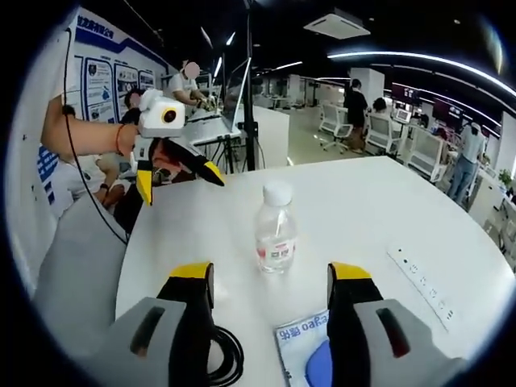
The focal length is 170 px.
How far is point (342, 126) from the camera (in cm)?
274.8
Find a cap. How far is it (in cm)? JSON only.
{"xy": [276, 191], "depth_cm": 18.3}
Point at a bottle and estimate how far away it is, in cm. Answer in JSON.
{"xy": [275, 225], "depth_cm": 19.6}
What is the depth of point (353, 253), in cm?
29.9
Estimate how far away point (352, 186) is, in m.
0.523
